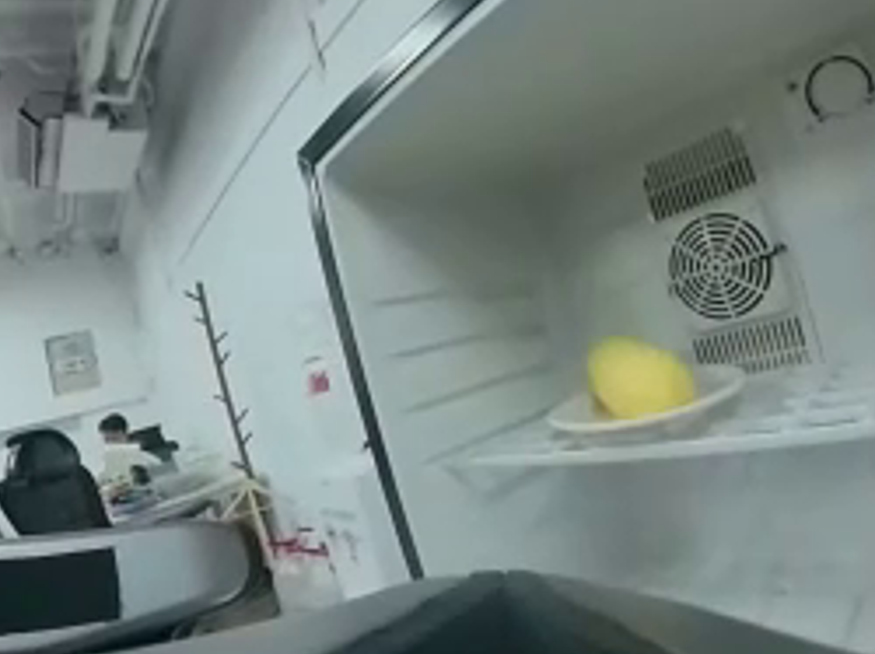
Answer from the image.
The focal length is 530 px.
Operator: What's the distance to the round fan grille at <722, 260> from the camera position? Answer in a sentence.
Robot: The round fan grille at <722, 260> lies at roughly 38cm from the camera.
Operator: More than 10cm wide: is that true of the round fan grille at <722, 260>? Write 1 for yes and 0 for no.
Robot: 0
